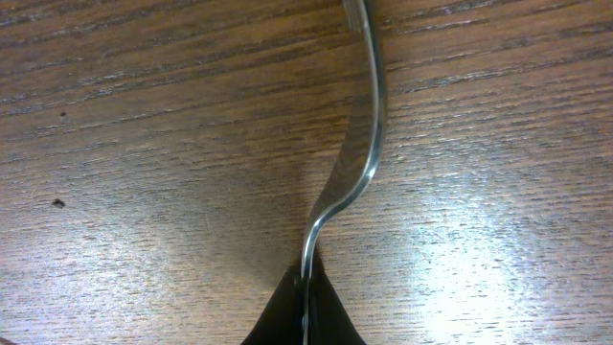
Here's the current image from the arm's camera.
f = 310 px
The surface at (509, 67) is at a depth of 0.07 m.
By my estimate, the surface at (194, 148) is 0.08 m from the camera.
The surface at (217, 310) appears at a camera distance of 0.11 m.
From the surface at (194, 148) to the surface at (75, 146) it is 0.04 m.
Of the surface at (34, 329) and the surface at (75, 146), nearest the camera position is the surface at (75, 146).
The distance between the lens and the surface at (73, 95) is 0.08 m.
